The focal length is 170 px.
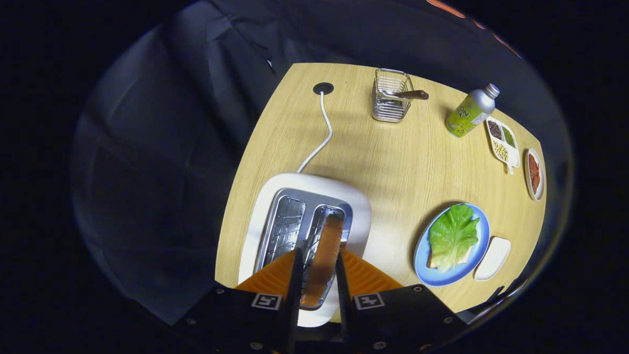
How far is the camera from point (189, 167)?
481 mm

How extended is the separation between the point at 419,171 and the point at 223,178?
678 mm

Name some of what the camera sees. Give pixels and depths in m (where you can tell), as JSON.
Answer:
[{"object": "emptied white tray", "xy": [493, 258]}, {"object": "table", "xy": [399, 163], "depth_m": 0.315}, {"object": "toaster", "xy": [305, 232], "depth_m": 0.171}, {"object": "blue plate", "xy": [484, 232]}, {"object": "green bottle", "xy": [471, 112]}, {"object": "round port", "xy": [323, 88], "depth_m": 0.405}]

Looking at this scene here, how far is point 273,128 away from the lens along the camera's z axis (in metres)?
0.396

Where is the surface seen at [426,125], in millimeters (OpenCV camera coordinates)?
(257, -140, 324)

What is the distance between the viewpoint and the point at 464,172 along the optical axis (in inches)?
10.88

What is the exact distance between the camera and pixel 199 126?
0.507 metres

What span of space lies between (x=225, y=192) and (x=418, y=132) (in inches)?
27.91

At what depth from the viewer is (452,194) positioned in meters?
0.273

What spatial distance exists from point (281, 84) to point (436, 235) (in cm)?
58.3

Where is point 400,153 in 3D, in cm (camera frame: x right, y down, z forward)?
(17.6, -5.6, 32.0)

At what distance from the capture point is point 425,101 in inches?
13.34

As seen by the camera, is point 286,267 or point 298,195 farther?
point 298,195

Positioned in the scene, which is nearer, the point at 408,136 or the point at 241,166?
the point at 408,136

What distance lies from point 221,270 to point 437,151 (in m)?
0.614

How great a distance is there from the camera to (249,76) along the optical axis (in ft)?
1.911

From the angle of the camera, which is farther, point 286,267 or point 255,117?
point 255,117

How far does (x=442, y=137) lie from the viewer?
0.308 metres
